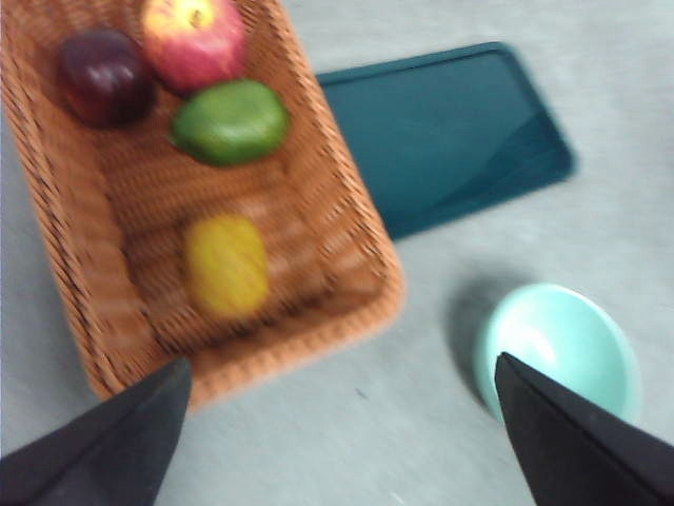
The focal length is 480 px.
How much jaw opening does the dark plum near (102, 75) require (cm)? Use a full sentence.
=> Side to side, the width of the dark plum near (102, 75) is about 5.6 centimetres.
Estimate the real-world distance between the basket near (348, 227) and the green fruit near (231, 122). I need it in cm. Use a full sentence.
=> The basket near (348, 227) and the green fruit near (231, 122) are 10.7 centimetres apart.
Could you estimate how far the basket near (348, 227) is from the camera (cm)? Use a full sentence.
=> The basket near (348, 227) lies at roughly 33.9 centimetres from the camera.
Ignore everything else; how wide is the green fruit near (231, 122) (cm)? Use a full sentence.
=> The physical width of the green fruit near (231, 122) comes out to 5.5 centimetres.
Find the distance between the green fruit near (231, 122) and the camera. I need it in cm. Use a full sentence.
=> The depth of the green fruit near (231, 122) is 32.8 centimetres.
What's farther from the viewpoint: the red apple near (195, 41) or the tray near (447, 132)? Use a full sentence.
=> Of the red apple near (195, 41) and the tray near (447, 132), the camera is farther from the tray.
